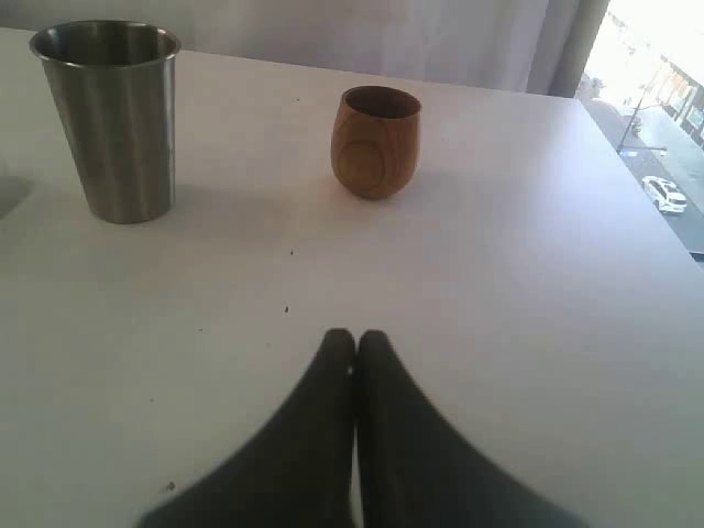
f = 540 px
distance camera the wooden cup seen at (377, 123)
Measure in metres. 0.408 metres.
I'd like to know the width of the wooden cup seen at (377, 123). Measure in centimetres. 7.1 centimetres.
